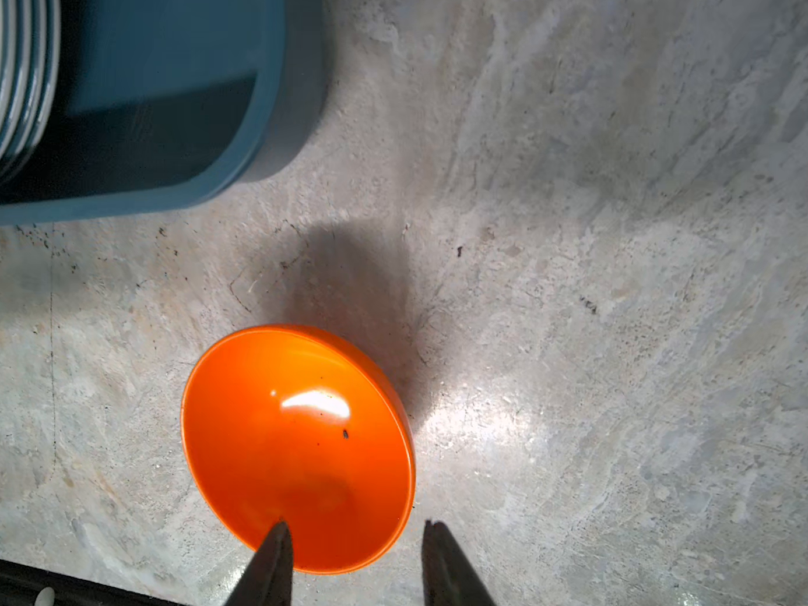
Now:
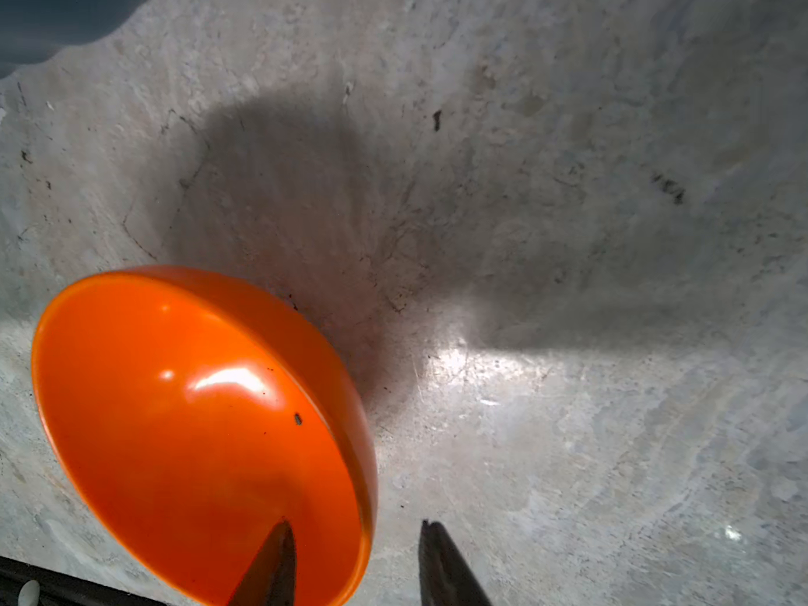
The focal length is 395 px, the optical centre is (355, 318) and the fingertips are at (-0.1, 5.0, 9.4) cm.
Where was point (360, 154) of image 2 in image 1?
[410, 263]
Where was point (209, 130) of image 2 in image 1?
[310, 235]
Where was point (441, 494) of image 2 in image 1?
[443, 497]
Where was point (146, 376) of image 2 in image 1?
[260, 393]
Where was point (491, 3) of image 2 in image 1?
[494, 197]
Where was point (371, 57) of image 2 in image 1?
[423, 212]
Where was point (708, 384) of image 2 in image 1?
[614, 422]
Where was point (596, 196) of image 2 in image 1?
[549, 304]
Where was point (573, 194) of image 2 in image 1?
[536, 302]
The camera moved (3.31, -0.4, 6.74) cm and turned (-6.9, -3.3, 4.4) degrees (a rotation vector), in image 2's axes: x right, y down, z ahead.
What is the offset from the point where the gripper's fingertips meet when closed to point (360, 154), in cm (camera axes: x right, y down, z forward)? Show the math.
In image 1: (410, 263)
Lens distortion: small
Without the rotation = (410, 263) rotated by (6.9, 3.3, -4.4) degrees = (429, 208)
Shift in x = 429 - 360 = 69 px
Pixels from centre = 429 - 355 = 74 px
Depth = (focal length * move right - pixels from centre * move ahead) / shift = (395 * 3.31 - 74 * 6.74) / 69 = (1307.45 - 498.76) / 69 = 808.69 / 69 = 11.7 cm
Right of the camera: about 0.1 cm
Down from the camera: about -4.6 cm
Offset = (right, down, depth) - fingertips = (0.1, -4.6, 11.7) - (-0.1, 5.0, 9.4) = (0.2, -9.6, 2.3) cm
Would the fingertips close on that exact spot? no
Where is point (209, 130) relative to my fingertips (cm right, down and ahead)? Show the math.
In image 1: (310, 235)
Lens distortion: small
Without the rotation = (310, 235) rotated by (6.9, 3.3, -4.4) degrees = (324, 187)
Shift in x = 324 - 209 = 115 px
Pixels from centre = 324 - 355 = -31 px
Depth = (focal length * move right - pixels from centre * move ahead) / shift = (395 * 3.31 - (-31) * 6.74) / 115 = (1307.45 - (-208.94)) / 115 = 1516.39 / 115 = 13.2 cm
Right of the camera: about -4.9 cm
Down from the camera: about -5.9 cm
Offset = (right, down, depth) - fingertips = (-4.9, -5.9, 13.2) - (-0.1, 5.0, 9.4) = (-4.8, -10.9, 3.8) cm
Would the fingertips close on that exact spot? no
